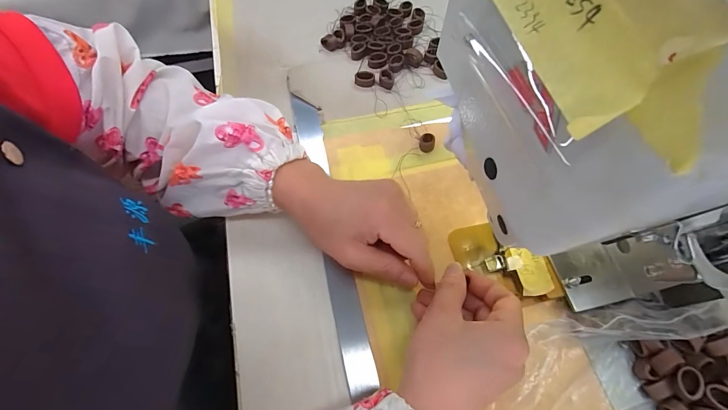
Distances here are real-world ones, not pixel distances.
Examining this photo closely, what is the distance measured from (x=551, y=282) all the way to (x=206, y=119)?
28.7 centimetres

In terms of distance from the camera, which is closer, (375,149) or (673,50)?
(673,50)

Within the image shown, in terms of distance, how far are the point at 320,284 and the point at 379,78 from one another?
0.226 meters

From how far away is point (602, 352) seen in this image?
260 millimetres

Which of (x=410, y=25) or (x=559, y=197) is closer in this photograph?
(x=559, y=197)

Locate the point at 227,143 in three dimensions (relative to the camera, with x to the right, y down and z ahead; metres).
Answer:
(-0.100, -0.045, 0.254)

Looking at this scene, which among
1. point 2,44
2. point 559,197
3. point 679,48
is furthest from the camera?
point 2,44

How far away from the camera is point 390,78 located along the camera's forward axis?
14.47 inches

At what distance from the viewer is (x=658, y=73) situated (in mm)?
79

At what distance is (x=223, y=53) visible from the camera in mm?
389

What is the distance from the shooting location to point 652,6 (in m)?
0.079

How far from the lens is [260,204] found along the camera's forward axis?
0.282 metres

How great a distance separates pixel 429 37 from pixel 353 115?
144 millimetres

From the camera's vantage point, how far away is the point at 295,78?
37.6 centimetres

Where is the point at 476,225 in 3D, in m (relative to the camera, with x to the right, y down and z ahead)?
(0.098, 0.018, 0.302)

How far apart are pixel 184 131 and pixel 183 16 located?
20.49 inches

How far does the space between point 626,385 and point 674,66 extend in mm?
268

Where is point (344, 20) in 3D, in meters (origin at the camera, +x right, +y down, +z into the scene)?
(-0.022, -0.216, 0.406)

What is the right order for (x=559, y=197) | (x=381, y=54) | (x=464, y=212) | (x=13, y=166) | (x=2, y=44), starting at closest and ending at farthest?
(x=559, y=197) < (x=13, y=166) < (x=2, y=44) < (x=464, y=212) < (x=381, y=54)

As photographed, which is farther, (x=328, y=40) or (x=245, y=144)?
(x=328, y=40)

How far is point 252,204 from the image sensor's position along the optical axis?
0.921ft

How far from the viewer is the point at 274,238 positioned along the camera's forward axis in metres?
0.298
